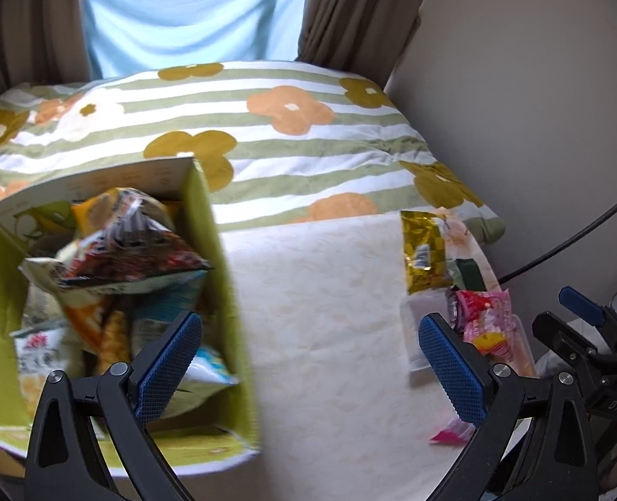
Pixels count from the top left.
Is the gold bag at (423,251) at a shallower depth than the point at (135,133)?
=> yes
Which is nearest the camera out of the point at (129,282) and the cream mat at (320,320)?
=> the point at (129,282)
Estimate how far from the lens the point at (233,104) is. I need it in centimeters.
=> 67.7 cm
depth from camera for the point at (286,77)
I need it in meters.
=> 0.802 m
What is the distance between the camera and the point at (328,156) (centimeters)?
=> 66.7 cm
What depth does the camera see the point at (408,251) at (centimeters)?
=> 33.8 cm
